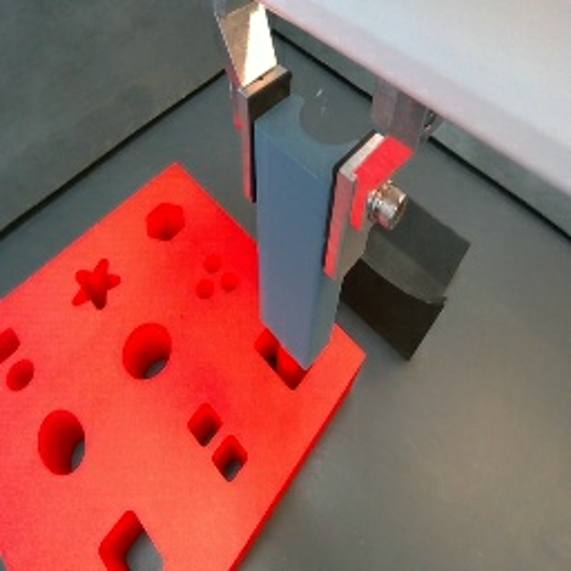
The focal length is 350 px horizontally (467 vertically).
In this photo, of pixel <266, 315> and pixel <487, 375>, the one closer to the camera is pixel <266, 315>.
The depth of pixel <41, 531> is 20.3 cm.
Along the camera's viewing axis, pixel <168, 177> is 33.0 cm out.
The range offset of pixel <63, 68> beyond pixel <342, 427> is 7.9 cm.
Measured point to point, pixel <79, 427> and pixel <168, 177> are 17.8 cm apart.
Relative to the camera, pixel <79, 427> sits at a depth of 25.3 cm.
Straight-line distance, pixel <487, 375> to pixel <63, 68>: 48.5 cm.
